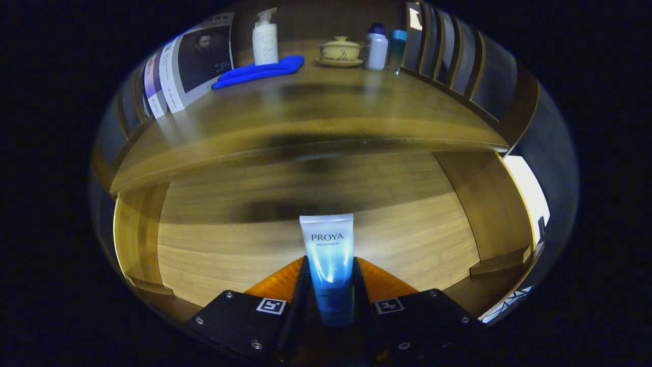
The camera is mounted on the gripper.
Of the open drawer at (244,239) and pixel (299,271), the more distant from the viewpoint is the open drawer at (244,239).
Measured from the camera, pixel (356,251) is 162 mm away.
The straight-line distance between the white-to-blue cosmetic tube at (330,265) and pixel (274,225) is 90 mm.
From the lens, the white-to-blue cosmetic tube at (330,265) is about 113 mm away.
